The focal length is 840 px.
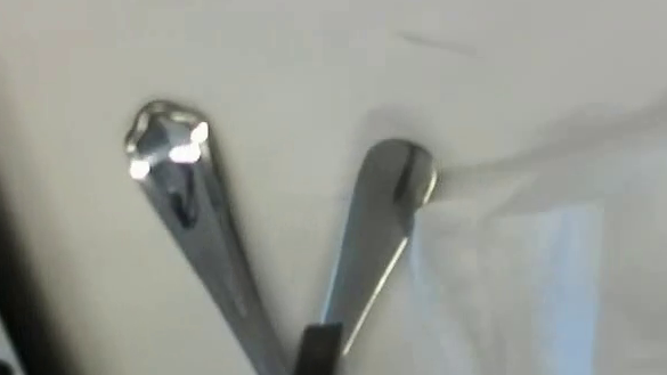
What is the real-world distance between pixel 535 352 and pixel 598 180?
0.048 metres

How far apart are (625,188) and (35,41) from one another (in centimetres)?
14.9

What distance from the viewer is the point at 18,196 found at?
0.228 meters

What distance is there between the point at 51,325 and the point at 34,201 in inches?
1.40

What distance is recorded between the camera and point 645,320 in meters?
0.205

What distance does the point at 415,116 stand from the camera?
0.204m

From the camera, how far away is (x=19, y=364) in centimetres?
21.8

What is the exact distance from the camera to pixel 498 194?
0.671ft

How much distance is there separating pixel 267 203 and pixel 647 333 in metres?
0.103

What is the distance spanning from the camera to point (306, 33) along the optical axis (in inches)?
8.03

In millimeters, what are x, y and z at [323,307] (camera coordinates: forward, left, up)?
(221, 3, -32)

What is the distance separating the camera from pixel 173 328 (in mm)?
232

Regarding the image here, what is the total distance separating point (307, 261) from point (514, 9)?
81mm

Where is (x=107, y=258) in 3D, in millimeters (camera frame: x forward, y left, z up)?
(229, 60, -19)

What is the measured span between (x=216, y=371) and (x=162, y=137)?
6.6 cm

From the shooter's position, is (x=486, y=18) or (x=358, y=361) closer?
(x=486, y=18)

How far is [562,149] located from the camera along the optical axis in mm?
200

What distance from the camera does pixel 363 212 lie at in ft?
0.689

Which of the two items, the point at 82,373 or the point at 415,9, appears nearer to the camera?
the point at 415,9

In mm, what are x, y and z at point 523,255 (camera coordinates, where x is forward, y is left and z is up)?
(207, -48, -17)
